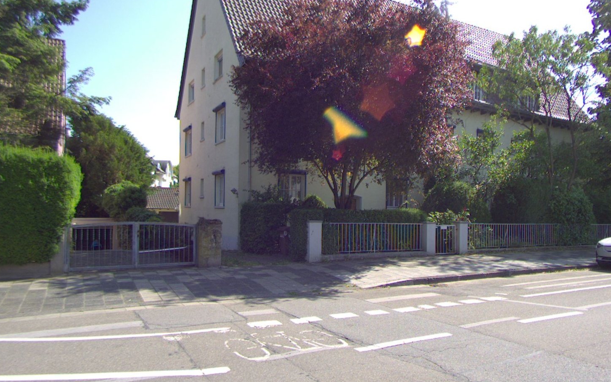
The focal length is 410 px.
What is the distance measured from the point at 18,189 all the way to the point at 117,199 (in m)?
14.9

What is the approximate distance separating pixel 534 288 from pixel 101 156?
98.1 feet

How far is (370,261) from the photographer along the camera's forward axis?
11.2 m

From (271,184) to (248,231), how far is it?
187 centimetres

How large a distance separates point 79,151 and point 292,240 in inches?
886

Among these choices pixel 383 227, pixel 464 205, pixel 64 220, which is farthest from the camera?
pixel 464 205

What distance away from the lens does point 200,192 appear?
21.8 metres

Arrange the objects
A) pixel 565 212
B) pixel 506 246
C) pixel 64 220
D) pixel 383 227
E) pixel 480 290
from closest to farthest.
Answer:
pixel 480 290
pixel 64 220
pixel 383 227
pixel 506 246
pixel 565 212

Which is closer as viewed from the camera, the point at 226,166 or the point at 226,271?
the point at 226,271

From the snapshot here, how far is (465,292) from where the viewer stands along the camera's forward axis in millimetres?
7766

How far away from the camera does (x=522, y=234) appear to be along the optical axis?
17318 mm

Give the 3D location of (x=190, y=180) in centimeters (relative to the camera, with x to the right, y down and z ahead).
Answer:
(-667, -60, 2381)

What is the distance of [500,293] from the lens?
773 cm

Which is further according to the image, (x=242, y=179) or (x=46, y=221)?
(x=242, y=179)

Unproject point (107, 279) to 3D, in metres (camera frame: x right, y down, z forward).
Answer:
(-3.92, 1.68, 8.00)

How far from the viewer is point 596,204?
2063 centimetres

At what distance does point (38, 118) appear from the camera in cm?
1554

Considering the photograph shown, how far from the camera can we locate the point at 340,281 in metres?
8.90

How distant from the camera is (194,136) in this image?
2325cm

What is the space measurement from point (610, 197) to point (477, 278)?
1523 centimetres

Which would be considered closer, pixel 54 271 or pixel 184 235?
pixel 54 271

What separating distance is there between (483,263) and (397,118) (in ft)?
14.9

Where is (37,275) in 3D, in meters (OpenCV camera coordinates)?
(-5.28, 1.59, 7.94)
